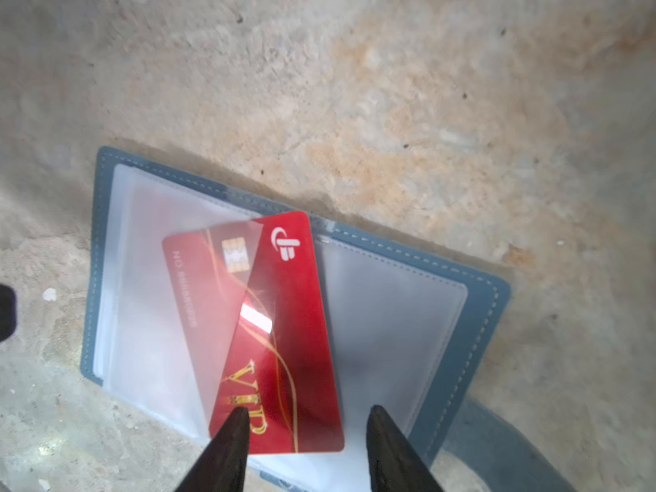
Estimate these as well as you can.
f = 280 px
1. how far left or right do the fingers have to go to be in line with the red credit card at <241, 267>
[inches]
Left 0.8 in
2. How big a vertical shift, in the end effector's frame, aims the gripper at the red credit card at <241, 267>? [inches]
Up 1.7 in
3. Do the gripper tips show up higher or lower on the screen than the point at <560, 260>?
Lower
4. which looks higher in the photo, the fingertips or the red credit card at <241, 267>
The red credit card at <241, 267>
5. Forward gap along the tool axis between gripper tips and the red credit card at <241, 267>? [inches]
1.0 in
